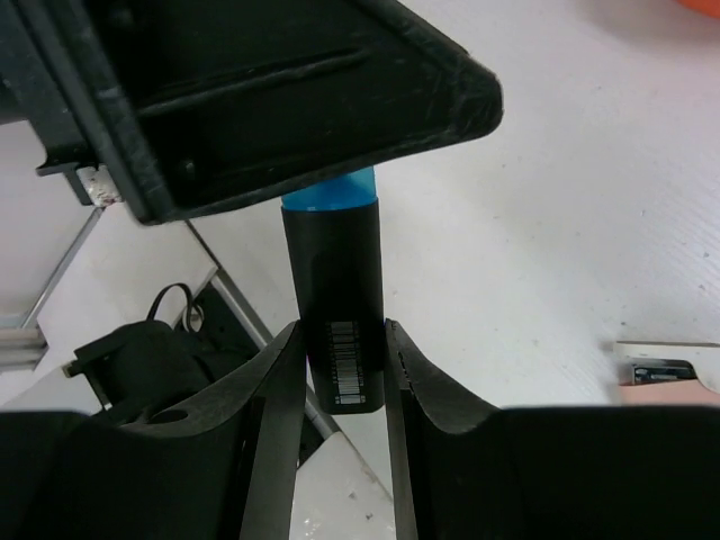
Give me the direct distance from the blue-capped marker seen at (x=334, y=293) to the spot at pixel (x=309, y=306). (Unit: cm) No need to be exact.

1 cm

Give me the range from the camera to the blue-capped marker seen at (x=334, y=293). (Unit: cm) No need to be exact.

13 cm

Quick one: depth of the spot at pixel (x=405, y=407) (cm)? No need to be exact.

8 cm

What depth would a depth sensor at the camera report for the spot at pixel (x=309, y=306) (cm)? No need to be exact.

13 cm

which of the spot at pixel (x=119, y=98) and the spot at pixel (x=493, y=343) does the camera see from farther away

the spot at pixel (x=493, y=343)

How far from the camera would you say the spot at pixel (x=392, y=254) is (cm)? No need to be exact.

37 cm

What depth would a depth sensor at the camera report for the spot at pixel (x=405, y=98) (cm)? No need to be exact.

10 cm

